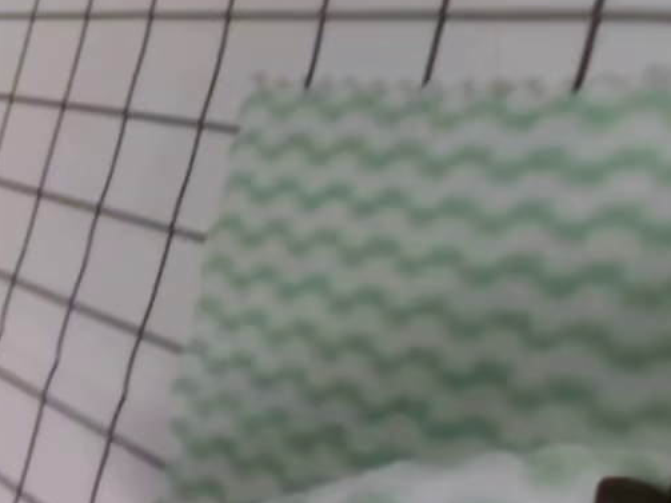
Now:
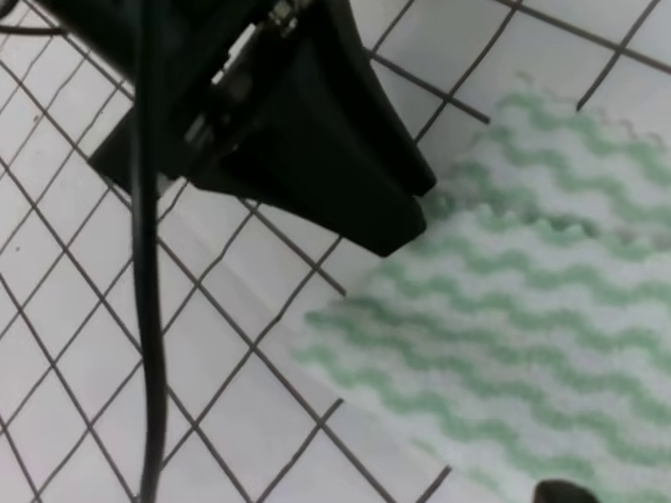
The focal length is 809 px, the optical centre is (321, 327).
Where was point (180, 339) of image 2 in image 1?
[46, 457]
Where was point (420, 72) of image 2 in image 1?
[166, 116]
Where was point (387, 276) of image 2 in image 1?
[202, 314]
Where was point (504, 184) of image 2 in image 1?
[269, 185]
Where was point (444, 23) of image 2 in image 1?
[170, 64]
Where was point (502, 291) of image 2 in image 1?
[301, 283]
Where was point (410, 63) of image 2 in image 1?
[154, 112]
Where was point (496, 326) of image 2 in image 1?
[308, 317]
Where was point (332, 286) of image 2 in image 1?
[161, 345]
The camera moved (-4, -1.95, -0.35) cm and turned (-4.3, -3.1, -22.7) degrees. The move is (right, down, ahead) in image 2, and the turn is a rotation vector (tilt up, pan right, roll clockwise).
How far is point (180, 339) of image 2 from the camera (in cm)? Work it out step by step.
In image 1: (46, 457)
Lens distortion: small
Corrected for the turn = (46, 457) rotated by (4.3, 3.1, 22.7) degrees = (78, 290)
Disparity in x = 78 - 180 = -102 px
Pixels from centre = 78 - 321 = -243 px
Depth = (focal length × move right - pixels from centre × move ahead) / disparity = (809 × (-4) - (-243) × (-0.35)) / (-102) = (-3236 - 85.05) / (-102) = -3321.05 / (-102) = 32.6 cm
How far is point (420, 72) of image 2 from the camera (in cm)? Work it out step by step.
In image 1: (166, 116)
Lens distortion: small
Corrected for the turn = (166, 116) rotated by (4.3, 3.1, 22.7) degrees = (313, 17)
Disparity in x = 313 - 420 = -107 px
Pixels from centre = 313 - 321 = -8 px
Depth = (focal length × move right - pixels from centre × move ahead) / disparity = (809 × (-4) - (-8) × (-0.35)) / (-107) = (-3236 - 2.8) / (-107) = -3238.8 / (-107) = 30.3 cm
